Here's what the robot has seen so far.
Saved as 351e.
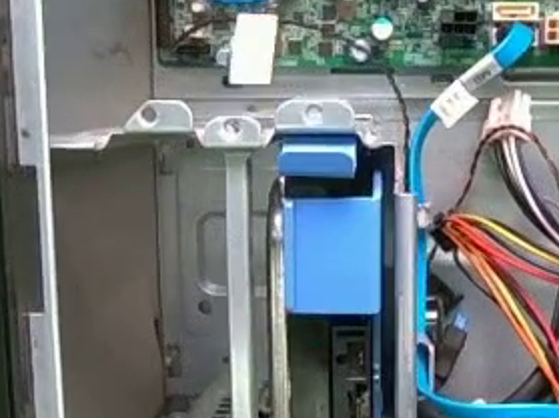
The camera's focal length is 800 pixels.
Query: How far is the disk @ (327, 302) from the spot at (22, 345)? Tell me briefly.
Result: Looks like 0.067 m.
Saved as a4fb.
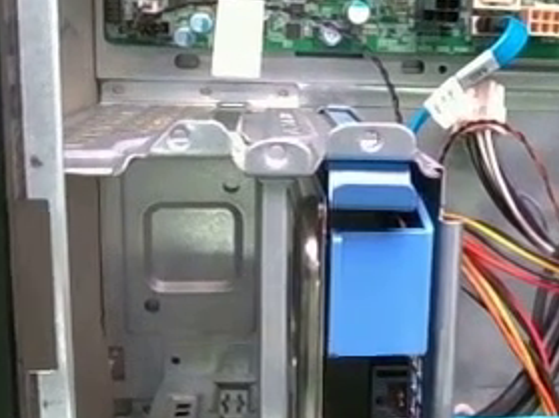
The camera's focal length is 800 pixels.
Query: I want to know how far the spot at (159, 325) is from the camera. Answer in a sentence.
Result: The spot at (159, 325) sits about 0.328 m away.
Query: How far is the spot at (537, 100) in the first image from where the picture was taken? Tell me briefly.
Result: Estimated at 0.315 m.
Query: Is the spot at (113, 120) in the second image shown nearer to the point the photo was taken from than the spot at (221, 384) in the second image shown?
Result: Yes.
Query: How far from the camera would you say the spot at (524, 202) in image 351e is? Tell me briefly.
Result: Roughly 0.294 m from the viewpoint.
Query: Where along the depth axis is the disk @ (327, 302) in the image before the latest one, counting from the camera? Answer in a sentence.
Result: I'd estimate 0.181 m.
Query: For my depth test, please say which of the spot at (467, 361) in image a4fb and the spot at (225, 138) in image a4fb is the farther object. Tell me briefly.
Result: The spot at (467, 361) in image a4fb, I'd say.
